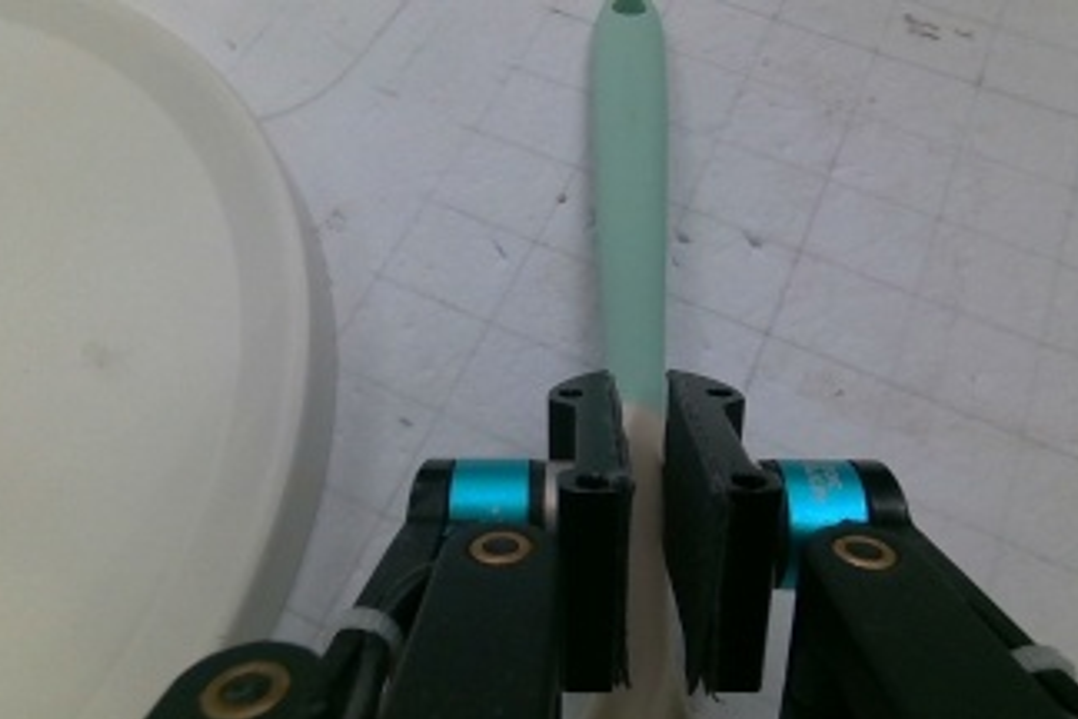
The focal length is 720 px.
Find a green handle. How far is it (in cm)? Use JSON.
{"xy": [630, 58], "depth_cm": 15.5}
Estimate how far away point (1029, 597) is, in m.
0.114
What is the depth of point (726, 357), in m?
0.130
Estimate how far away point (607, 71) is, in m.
0.155
